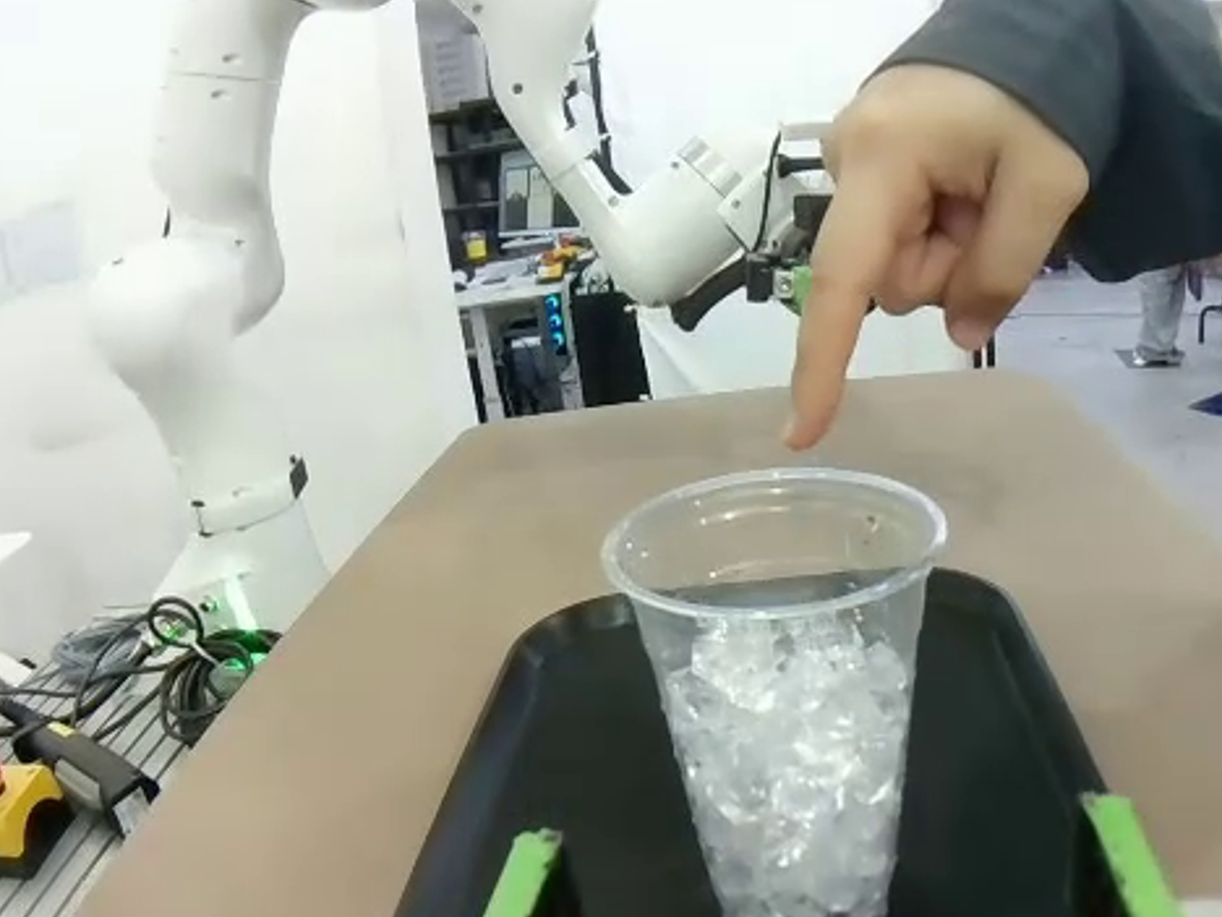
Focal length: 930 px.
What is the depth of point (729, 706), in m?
0.233
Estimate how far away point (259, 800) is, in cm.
39.5
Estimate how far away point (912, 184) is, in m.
0.258
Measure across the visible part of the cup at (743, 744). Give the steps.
Actual span ≈ 13.8 cm
Edges: (719, 902), (785, 471)
Span in the image = √((785 - 719)² + (902 - 471)²) = 436 px
